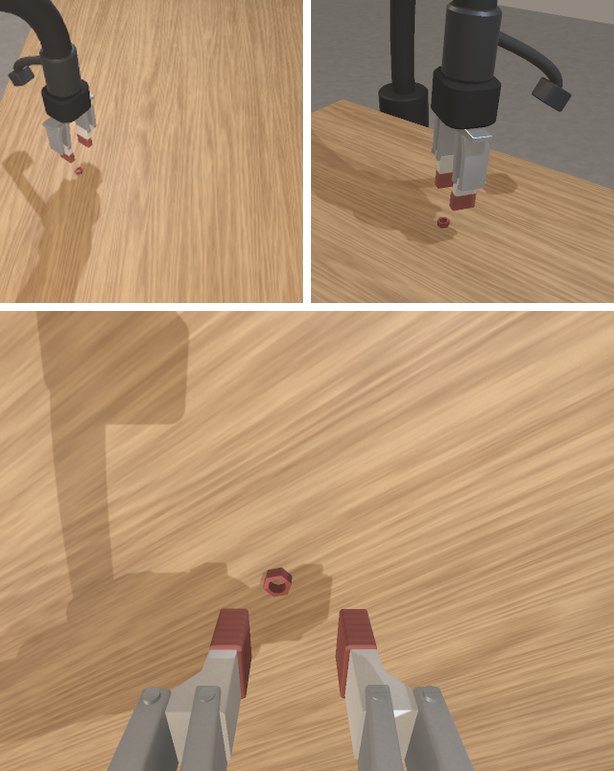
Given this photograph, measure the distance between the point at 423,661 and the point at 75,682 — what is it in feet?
0.739

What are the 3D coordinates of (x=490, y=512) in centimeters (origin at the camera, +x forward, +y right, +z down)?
(16.0, 8.3, -1.3)

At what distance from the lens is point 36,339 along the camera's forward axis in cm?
12.1

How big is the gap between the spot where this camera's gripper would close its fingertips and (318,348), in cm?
10.6

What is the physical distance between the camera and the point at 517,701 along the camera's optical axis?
0.793 ft

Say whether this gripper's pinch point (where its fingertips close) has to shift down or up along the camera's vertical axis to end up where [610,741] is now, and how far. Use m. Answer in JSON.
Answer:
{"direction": "down", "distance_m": 0.119}

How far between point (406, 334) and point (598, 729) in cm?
31.3

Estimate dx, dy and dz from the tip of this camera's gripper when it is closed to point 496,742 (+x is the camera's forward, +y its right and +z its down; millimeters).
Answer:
(135, 152, 120)

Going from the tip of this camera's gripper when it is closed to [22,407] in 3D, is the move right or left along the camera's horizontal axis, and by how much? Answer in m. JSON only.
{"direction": "left", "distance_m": 0.104}

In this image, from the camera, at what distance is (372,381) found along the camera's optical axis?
12.9 cm

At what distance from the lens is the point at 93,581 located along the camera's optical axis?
0.182 m

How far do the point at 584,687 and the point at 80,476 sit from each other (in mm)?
318

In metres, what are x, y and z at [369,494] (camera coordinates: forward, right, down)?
(0.154, 0.027, -0.021)

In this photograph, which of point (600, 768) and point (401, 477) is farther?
point (600, 768)

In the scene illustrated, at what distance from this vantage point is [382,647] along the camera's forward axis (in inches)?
8.27

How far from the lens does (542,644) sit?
0.686 ft

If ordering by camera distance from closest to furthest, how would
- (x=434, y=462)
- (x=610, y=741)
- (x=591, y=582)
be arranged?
(x=434, y=462), (x=591, y=582), (x=610, y=741)

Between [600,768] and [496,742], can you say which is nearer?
[496,742]

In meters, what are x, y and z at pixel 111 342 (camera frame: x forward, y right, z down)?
(0.122, -0.068, -0.069)

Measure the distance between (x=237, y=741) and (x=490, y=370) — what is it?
28.7 centimetres

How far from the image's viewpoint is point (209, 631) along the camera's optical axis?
7.98 inches

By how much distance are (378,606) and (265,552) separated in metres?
0.070

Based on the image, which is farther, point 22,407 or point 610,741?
point 610,741

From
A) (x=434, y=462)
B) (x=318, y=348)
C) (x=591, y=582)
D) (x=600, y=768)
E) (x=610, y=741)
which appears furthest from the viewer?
(x=600, y=768)

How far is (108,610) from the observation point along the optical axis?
0.193m

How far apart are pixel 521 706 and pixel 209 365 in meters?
0.283

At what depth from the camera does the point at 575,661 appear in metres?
0.218
